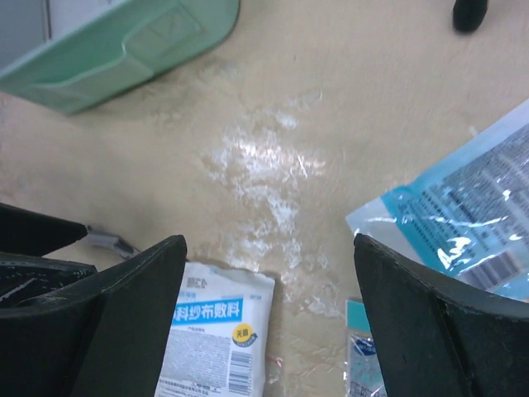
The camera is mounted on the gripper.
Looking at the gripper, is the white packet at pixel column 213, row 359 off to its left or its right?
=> Left
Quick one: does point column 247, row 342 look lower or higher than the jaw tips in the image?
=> Lower
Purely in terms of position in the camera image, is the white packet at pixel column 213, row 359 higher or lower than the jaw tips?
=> Lower
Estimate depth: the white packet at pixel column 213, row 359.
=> 24.0 cm
